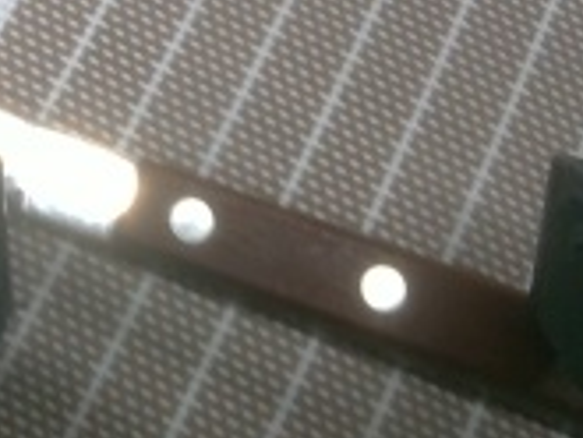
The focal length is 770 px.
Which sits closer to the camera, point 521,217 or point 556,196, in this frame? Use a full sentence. Of point 521,217 and point 556,196, the shallower in depth is point 556,196.
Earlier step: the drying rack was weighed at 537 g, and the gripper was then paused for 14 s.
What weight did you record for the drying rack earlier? 537 g
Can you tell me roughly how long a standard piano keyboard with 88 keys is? A standard 88-key piano keyboard is roughly 1.2 metres long.
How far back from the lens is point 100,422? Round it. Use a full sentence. From the lens, point 100,422 is about 11cm away.
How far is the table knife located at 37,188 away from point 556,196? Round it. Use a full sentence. The actual distance between the table knife located at 37,188 and point 556,196 is close to 7cm.
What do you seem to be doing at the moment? I seem to be lining up my gripper to grasp a utensil by its handle, or to have just let go of it.
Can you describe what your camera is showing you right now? A utensil that looks like a knife, with a dark brown handle and a brightly shining metal part, lies diagonally across a woven mat. The handle has two shiny rivets, and the mat is brown and grey with pale stripes. Dark gripper fingers show at the left and right edges.
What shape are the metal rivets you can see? They are round.
